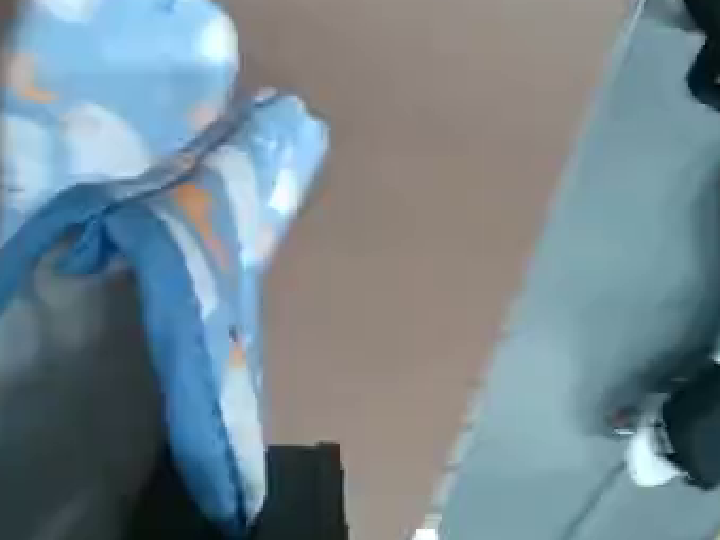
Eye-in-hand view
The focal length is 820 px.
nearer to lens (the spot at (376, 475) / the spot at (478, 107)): the spot at (478, 107)
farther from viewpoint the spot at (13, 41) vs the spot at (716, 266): the spot at (716, 266)
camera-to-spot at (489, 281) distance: 58 cm
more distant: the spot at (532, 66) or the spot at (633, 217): the spot at (633, 217)
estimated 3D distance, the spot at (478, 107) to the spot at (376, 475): 28 cm
